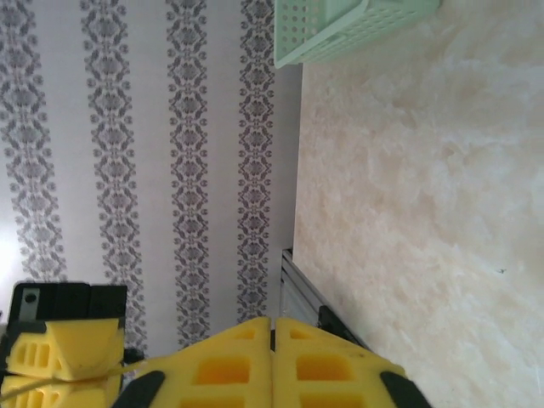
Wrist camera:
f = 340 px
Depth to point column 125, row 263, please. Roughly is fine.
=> approximately 66 centimeters
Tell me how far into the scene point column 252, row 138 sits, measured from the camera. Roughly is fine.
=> approximately 68 centimeters
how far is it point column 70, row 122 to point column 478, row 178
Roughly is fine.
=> approximately 61 centimeters
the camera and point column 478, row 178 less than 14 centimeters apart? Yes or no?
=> no
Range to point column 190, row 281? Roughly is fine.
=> approximately 71 centimeters
